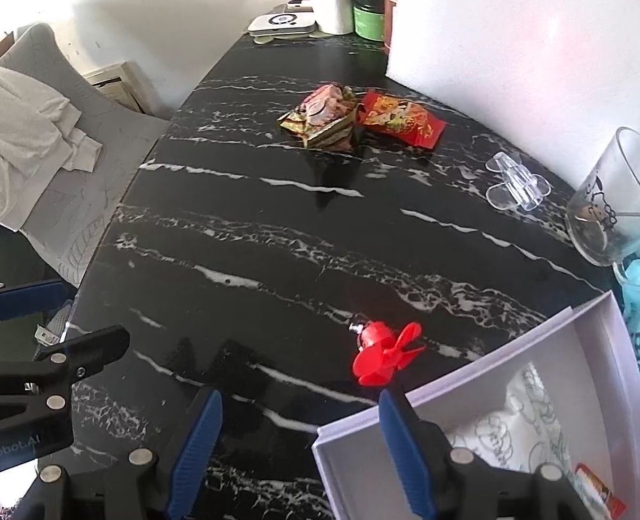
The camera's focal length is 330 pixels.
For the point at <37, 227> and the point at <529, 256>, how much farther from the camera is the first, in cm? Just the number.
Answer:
29
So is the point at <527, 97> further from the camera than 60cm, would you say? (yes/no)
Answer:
No.
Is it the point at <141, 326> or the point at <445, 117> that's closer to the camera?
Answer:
point at <141, 326>
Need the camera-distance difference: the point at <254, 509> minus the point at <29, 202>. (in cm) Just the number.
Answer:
-33
